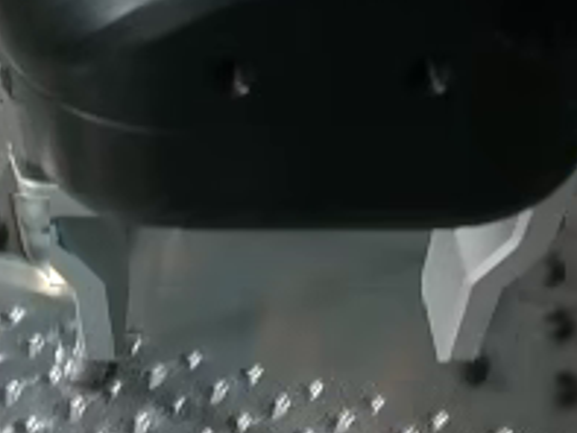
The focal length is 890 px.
Q1. Camera distance of the point at (224, 282) (centimeters)?
A1. 31.3 cm

Q2. Camera distance of the point at (408, 355) (centimeters)?
A2. 30.2 cm

Q3. Camera distance of the point at (238, 299) (centimeters)?
A3. 30.7 cm

Q4. Camera distance of the point at (191, 276) (centimeters)?
A4. 31.1 cm

Q5. Camera distance of the point at (320, 291) (centimeters)?
A5. 31.8 cm

